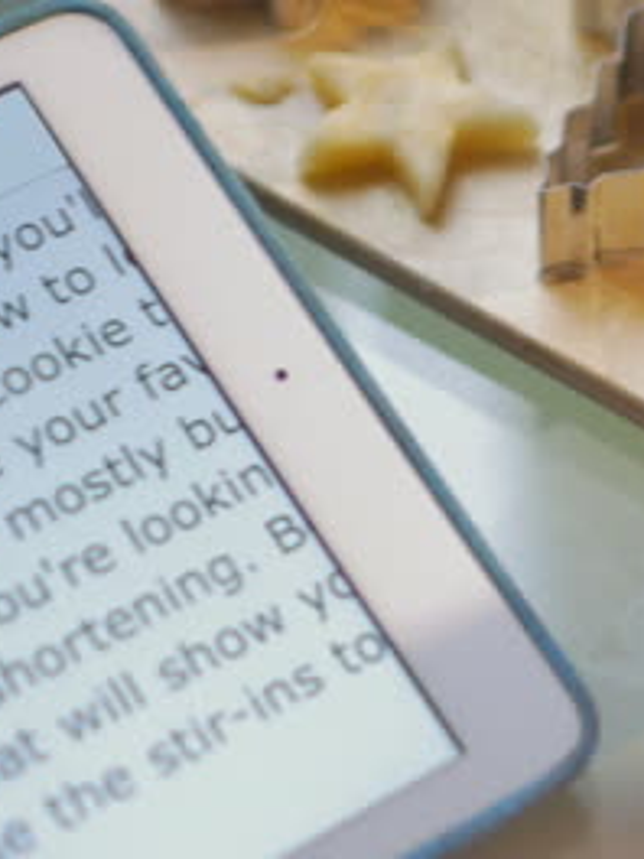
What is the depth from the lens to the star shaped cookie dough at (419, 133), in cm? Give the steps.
Opposite edges: (306, 142), (539, 142)
Actual size across the line of sight ≈ 5.1 cm
Size in the image = 539 − 306 = 233 px
Focal length ≈ 3140 px
Depth = focal length × actual size ÷ size in the image = 3140 × 5.1 ÷ 233 = 68.7 cm
